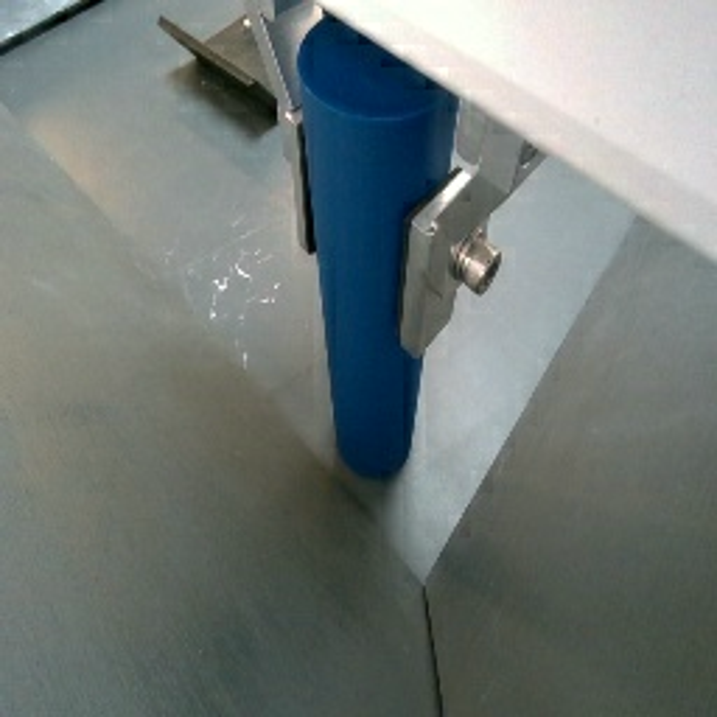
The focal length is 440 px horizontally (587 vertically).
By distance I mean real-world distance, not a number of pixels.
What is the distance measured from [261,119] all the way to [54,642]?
0.320 meters

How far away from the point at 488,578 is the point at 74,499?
14.2 centimetres

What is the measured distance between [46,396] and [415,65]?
148mm

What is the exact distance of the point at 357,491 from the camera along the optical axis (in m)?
0.215

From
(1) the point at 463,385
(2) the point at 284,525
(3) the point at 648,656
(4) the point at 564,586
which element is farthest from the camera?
(1) the point at 463,385

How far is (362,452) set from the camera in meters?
0.197

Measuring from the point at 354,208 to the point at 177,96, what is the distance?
1.102 ft

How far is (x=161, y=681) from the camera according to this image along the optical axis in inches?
4.16

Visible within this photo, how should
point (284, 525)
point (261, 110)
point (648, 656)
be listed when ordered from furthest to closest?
point (261, 110), point (284, 525), point (648, 656)

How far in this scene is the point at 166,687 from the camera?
10.6 cm

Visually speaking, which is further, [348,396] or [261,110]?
[261,110]

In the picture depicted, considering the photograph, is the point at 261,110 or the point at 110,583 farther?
the point at 261,110

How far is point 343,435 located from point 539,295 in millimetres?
145

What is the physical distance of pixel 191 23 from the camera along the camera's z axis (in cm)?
43.2

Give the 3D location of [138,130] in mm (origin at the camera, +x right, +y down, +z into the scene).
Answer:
(-174, -141, 357)

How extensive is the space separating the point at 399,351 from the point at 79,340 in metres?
0.135

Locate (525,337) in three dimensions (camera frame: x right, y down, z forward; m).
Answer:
(0.100, -0.009, 0.250)

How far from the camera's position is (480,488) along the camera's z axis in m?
0.204

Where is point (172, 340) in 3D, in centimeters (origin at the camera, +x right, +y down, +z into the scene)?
(-9.1, -0.7, 22.2)

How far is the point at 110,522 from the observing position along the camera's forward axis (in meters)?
0.129

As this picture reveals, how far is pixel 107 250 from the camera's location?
0.843ft

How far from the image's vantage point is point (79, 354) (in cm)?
17.7

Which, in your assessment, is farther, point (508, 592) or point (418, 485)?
point (418, 485)
